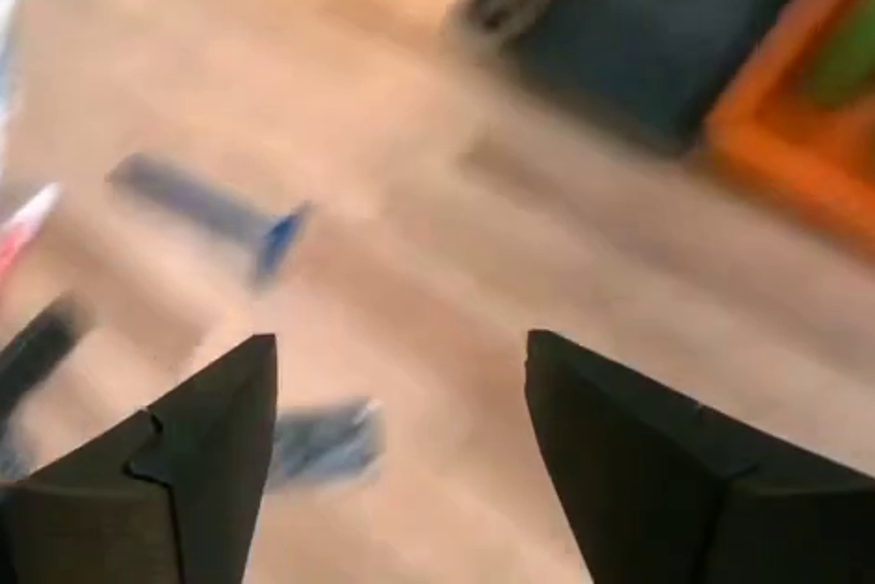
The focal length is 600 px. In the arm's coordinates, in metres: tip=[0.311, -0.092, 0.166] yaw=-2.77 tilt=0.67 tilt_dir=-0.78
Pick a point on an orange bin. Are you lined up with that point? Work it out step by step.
Orange bin: at (868, 209)
Where the gripper would land if lowered straight down: (496, 378)
Gap right in the picture ≈ 0.134 m
Gap up in the picture ≈ 0.054 m
Picture right, in the arm's axes = (cos(yaw), sin(yaw)) = (cos(-2.77), sin(-2.77)) = (-0.932, -0.363)
Picture up, in the arm's axes = (-sin(yaw), cos(yaw)) = (0.363, -0.932)
Move = gap right · picture right + gap up · picture up = 0.134 · (-0.932, -0.363) + 0.054 · (0.363, -0.932) = (-0.105, -0.099) m
Goal = tip + move = (0.311, -0.092) + (-0.105, -0.099) = (0.206, -0.191) m
Length of the move = √((-0.105)² + (-0.099)²) = 0.144 m
Lined up (within 0.02 m)? 0.144 ≥ 0.02, so no
